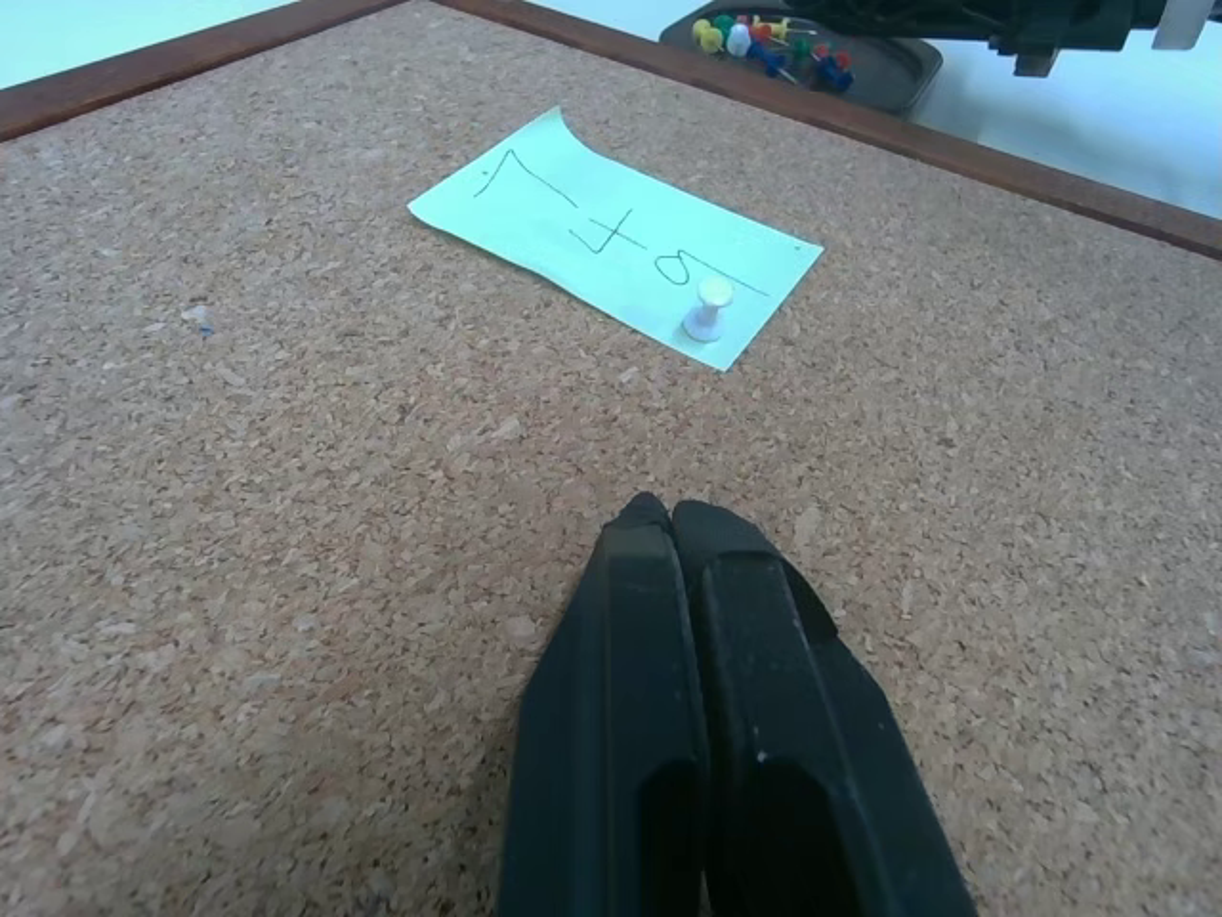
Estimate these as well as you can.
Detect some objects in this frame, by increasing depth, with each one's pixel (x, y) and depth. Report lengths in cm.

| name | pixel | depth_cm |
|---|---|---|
| cork board | [304, 484] | 10.9 |
| white push pin | [705, 321] | 14.3 |
| light green paper note | [632, 245] | 16.1 |
| colorful push pin | [831, 75] | 24.1 |
| colorful push pin | [772, 62] | 24.6 |
| colorful push pin | [737, 42] | 24.9 |
| colorful push pin | [707, 37] | 24.9 |
| black tray | [890, 75] | 25.2 |

